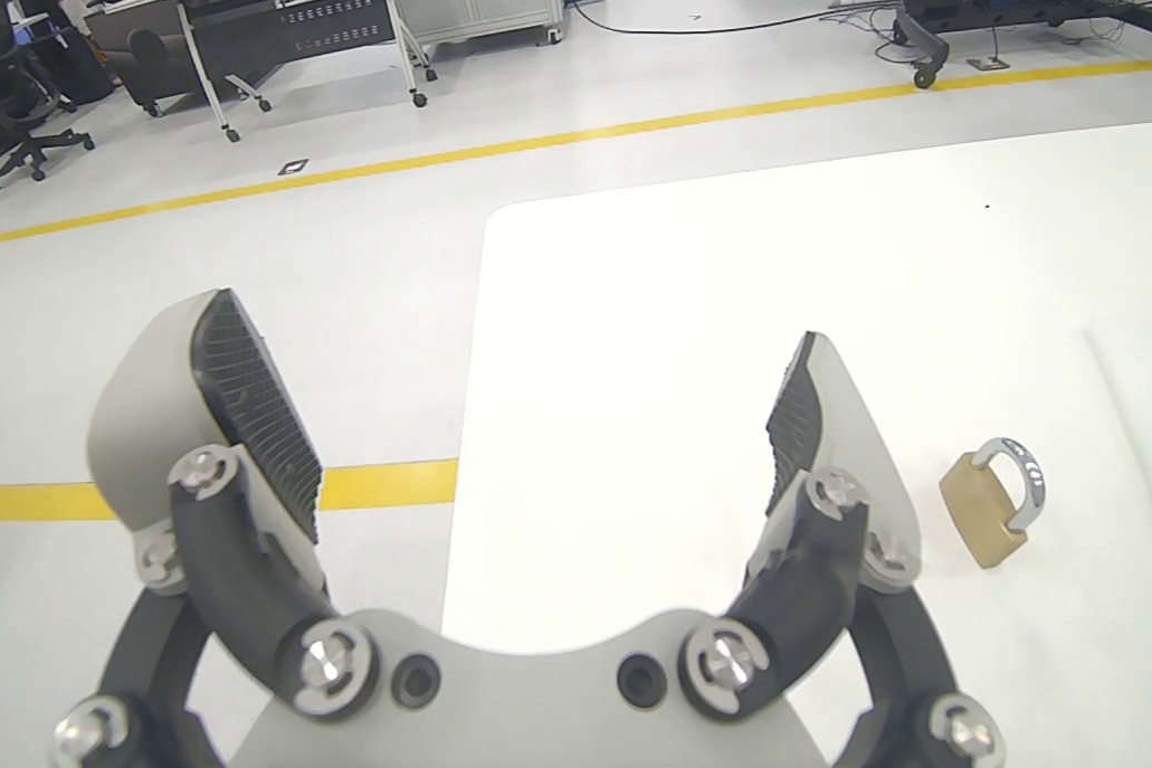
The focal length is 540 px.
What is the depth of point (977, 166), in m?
0.448
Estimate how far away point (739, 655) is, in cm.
6.1
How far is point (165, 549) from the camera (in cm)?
7.5
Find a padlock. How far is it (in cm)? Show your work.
Location: (991, 527)
Edge pixels: (974, 452), (1022, 544)
Apparent span = √((1022 − 974)² + (544 − 452)²) = 104 px
Actual span ≈ 4.2 cm
Distance = focal length × actual span ÷ apparent span = 540 × 4.2 ÷ 104 = 21.8 cm
